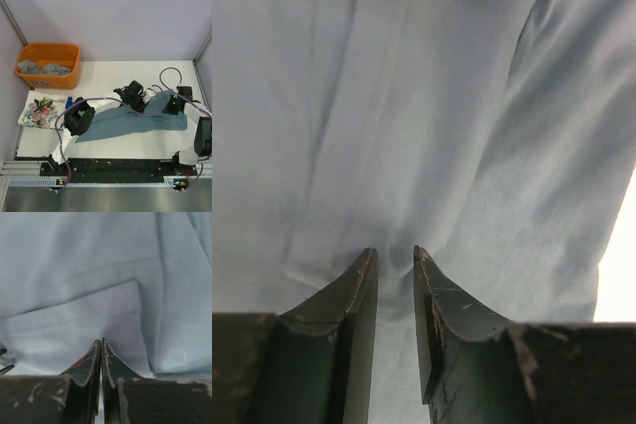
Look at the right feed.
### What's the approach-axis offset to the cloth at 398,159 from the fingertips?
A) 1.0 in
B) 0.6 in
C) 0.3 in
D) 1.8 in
D

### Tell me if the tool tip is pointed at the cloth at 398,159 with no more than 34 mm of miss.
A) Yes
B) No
A

